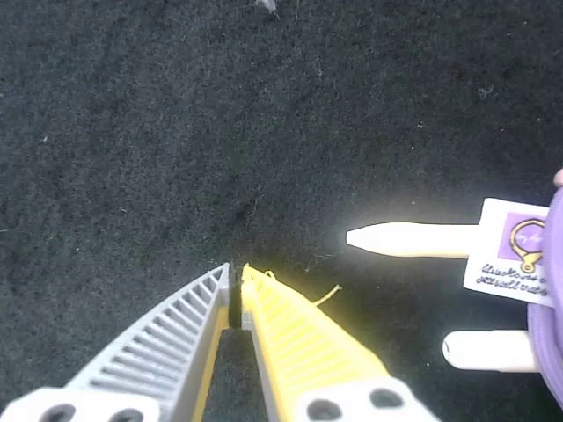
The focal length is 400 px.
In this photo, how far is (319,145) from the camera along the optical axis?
153 mm

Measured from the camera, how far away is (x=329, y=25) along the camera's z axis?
0.16m

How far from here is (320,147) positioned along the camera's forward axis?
15.2 cm

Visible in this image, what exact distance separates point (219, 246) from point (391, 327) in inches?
2.76

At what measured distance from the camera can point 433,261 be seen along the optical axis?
146 millimetres

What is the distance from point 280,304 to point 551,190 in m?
0.11

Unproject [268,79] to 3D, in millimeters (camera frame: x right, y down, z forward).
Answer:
(-1, -49, 157)

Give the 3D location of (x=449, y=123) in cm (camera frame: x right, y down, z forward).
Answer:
(6.6, -3.0, 14.9)

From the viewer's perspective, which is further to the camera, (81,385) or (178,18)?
(178,18)

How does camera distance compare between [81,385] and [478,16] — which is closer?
[81,385]

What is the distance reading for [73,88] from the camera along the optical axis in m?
0.16

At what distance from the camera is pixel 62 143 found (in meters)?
0.16

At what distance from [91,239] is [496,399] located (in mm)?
161

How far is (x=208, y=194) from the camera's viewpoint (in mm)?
155

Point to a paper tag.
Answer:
(510, 251)

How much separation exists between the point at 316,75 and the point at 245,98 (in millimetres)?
29

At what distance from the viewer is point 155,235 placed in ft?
0.51
